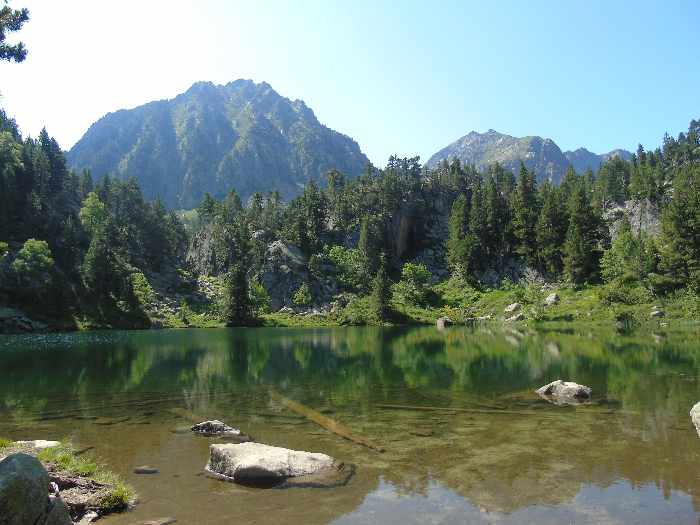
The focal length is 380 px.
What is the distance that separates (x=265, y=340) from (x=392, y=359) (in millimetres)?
31980

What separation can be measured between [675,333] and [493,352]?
98.3ft

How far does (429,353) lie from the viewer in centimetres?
3825

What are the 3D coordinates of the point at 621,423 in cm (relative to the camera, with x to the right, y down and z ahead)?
(996, 592, 1402)

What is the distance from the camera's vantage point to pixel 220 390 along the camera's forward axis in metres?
21.5

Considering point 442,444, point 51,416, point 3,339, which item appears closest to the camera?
point 442,444

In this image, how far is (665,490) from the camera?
346 inches

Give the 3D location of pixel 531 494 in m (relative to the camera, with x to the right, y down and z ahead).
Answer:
(4.15, 5.30, 8.71)

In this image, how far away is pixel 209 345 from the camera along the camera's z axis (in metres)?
51.6

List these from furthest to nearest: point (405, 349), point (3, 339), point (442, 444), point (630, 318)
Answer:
1. point (630, 318)
2. point (3, 339)
3. point (405, 349)
4. point (442, 444)

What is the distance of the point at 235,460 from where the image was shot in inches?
394

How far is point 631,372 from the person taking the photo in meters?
24.5

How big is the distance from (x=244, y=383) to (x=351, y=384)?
670 cm

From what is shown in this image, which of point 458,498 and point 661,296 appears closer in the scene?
point 458,498

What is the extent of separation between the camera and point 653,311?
67500 millimetres

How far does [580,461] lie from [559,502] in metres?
3.00

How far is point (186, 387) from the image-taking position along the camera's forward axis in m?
22.3

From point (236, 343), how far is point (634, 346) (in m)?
48.2

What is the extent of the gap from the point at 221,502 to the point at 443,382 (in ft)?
54.6

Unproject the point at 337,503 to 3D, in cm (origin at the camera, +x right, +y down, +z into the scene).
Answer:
(-27, 533, 844)

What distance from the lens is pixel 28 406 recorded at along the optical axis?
17.2 m

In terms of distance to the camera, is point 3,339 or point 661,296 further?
point 661,296

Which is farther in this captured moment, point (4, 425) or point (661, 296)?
point (661, 296)
